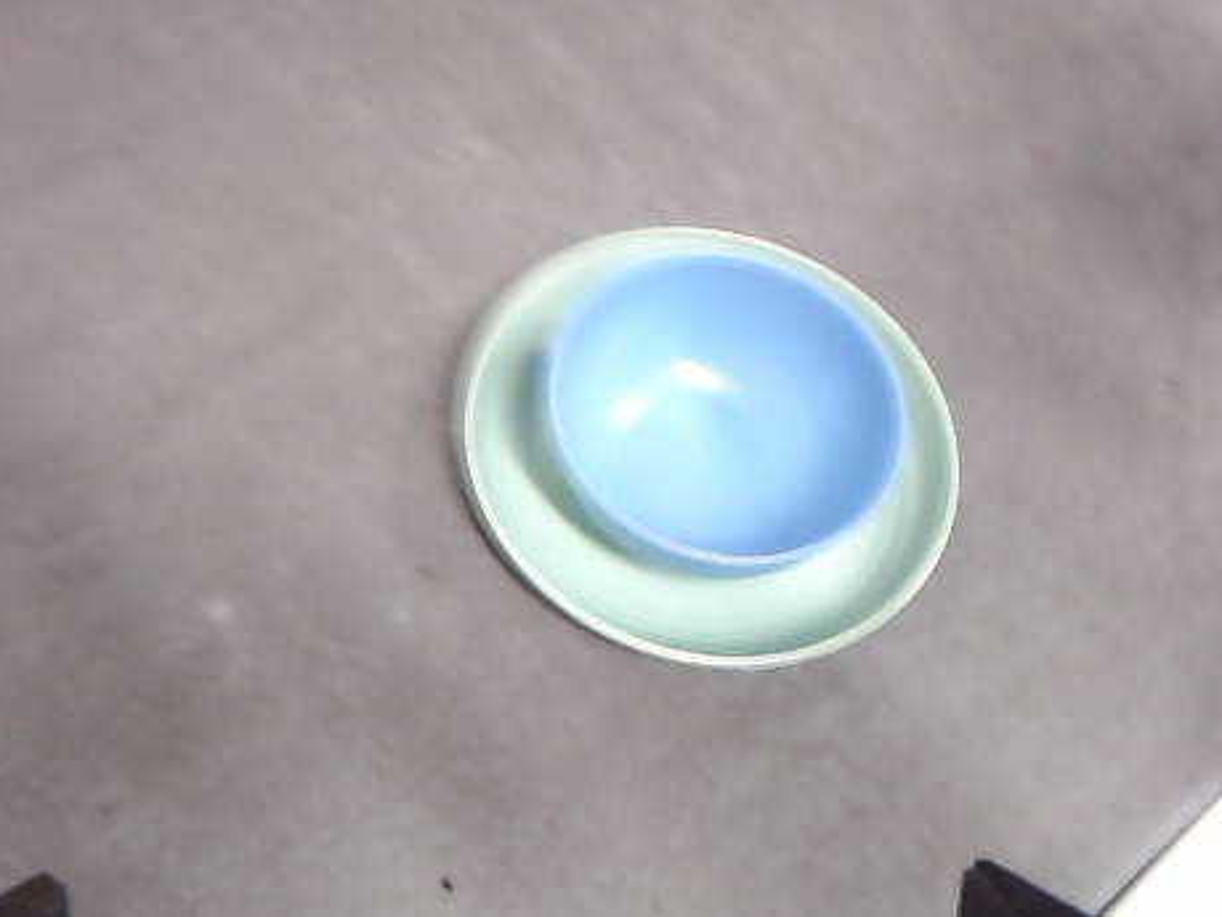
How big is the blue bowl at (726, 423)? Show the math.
Physical size ≈ 13.0 cm
Edges: (628, 269), (814, 547)
Apparent size = √((814 − 628)² + (547 − 269)²) = 334 px
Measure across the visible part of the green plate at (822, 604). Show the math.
Physical size ≈ 20.6 cm
Edges: (455, 397), (955, 497)
Apparent size = √((955 − 455)² + (497 − 397)²) = 510 px
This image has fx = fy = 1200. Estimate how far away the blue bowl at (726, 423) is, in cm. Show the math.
Depth = focal length × physical size ÷ apparent size = 1200 × 13.0 ÷ 334 = 46.7 cm
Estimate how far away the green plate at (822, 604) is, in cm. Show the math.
Depth = focal length × physical size ÷ apparent size = 1200 × 20.6 ÷ 510 = 48.5 cm
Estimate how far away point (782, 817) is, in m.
0.448
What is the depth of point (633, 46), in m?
0.603
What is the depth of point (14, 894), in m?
0.116
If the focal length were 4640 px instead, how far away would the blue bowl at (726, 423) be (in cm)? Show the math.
Depth = focal length × physical size ÷ apparent size = 4640 × 13.0 ÷ 334 = 180.6 cm
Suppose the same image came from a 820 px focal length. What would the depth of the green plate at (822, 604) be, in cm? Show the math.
Depth = focal length × physical size ÷ apparent size = 820 × 20.6 ÷ 510 = 33.1 cm
